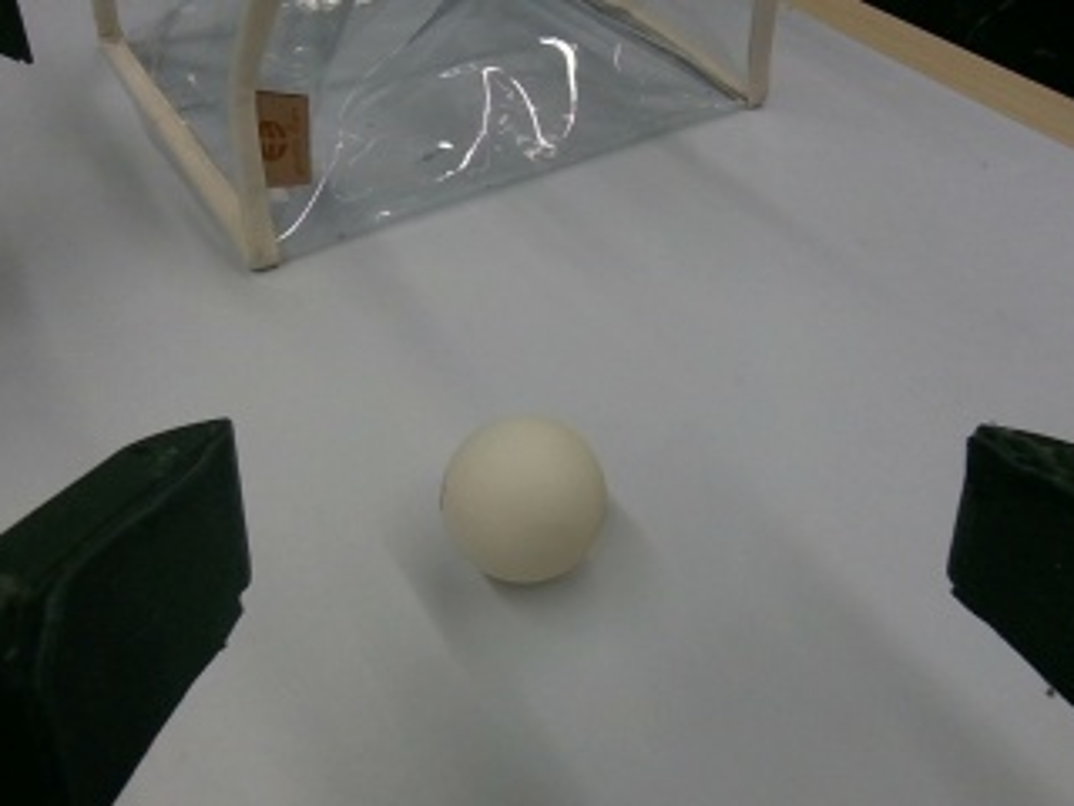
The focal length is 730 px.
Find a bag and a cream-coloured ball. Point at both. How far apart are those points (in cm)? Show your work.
Bag: pixel (340, 112), depth ≈ 32.9 cm
Cream-coloured ball: pixel (525, 481), depth ≈ 16.1 cm
Gap in the image plane ≈ 17.1 cm
Depth gap = 32.9 - 16.1 = 16.8 cm
Straight-line distance = √(gap in the image plane² + depth gap²) = √(17.1² + 16.8²) = 24.0 cm
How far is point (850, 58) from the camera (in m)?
0.387
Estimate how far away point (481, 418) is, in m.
0.220
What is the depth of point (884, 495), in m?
0.207
